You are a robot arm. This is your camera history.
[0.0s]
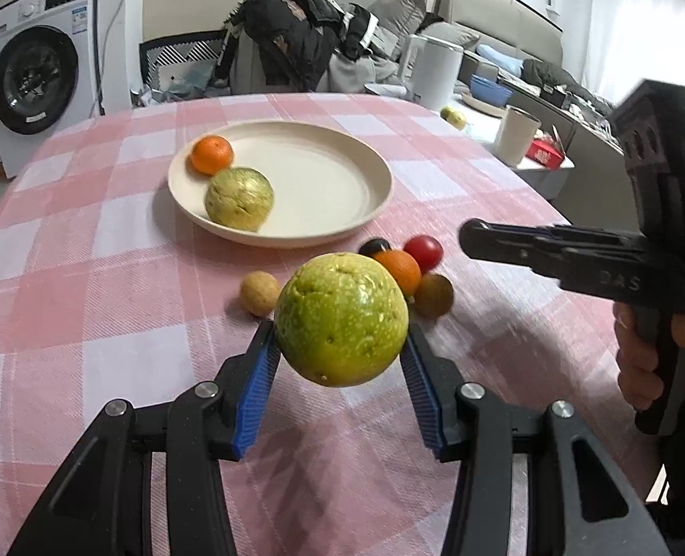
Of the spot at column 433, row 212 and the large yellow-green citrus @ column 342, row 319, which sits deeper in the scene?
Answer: Of the spot at column 433, row 212 and the large yellow-green citrus @ column 342, row 319, the camera is farther from the spot at column 433, row 212.
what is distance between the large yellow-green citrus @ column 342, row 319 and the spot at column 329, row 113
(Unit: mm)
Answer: The actual distance between the large yellow-green citrus @ column 342, row 319 and the spot at column 329, row 113 is close to 507 millimeters.
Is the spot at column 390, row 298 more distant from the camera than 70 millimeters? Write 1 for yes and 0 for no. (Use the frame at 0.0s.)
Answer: 1
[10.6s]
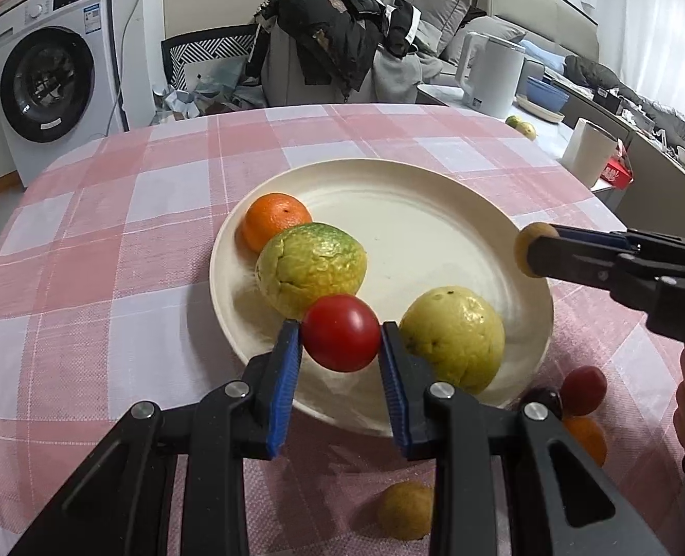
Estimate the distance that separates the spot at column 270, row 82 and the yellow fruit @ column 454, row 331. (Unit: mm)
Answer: The real-world distance between the spot at column 270, row 82 and the yellow fruit @ column 454, row 331 is approximately 1730 millimeters.
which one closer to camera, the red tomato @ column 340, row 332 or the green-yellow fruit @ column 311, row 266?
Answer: Comparing the red tomato @ column 340, row 332 with the green-yellow fruit @ column 311, row 266, the nearer to the camera is the red tomato.
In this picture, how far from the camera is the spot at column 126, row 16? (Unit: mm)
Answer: Looking through the camera, the spot at column 126, row 16 is about 759 millimeters away.
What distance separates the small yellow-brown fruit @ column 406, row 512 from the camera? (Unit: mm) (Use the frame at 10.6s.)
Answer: The z-distance from the camera to the small yellow-brown fruit @ column 406, row 512 is 109 millimeters.
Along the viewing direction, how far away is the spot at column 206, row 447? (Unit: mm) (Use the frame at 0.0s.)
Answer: The camera sees the spot at column 206, row 447 at a depth of 59 millimeters.
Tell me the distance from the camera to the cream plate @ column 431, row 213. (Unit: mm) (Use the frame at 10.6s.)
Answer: The cream plate @ column 431, row 213 sits 279 millimeters from the camera.
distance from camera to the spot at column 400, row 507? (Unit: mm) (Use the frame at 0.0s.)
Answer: The range from the camera to the spot at column 400, row 507 is 144 millimeters.
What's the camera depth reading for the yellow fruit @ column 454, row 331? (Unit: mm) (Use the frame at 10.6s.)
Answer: The distance from the camera to the yellow fruit @ column 454, row 331 is 132 millimeters.
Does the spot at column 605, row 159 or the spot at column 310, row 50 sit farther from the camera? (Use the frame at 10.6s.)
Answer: Comparing the spot at column 605, row 159 with the spot at column 310, row 50, the object at greater depth is the spot at column 310, row 50.
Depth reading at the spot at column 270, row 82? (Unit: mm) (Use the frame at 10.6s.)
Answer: Measured from the camera, the spot at column 270, row 82 is 1429 millimeters away.
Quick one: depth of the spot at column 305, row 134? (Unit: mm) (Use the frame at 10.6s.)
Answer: Along the camera's viewing axis, the spot at column 305, row 134 is 362 millimeters out.
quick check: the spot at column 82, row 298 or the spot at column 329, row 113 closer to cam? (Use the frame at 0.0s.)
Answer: The nearer to the camera, of the spot at column 82, row 298 and the spot at column 329, row 113, is the spot at column 82, row 298.
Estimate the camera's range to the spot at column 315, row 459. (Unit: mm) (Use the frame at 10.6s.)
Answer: Seen from the camera, the spot at column 315, row 459 lies at a depth of 144 millimeters.
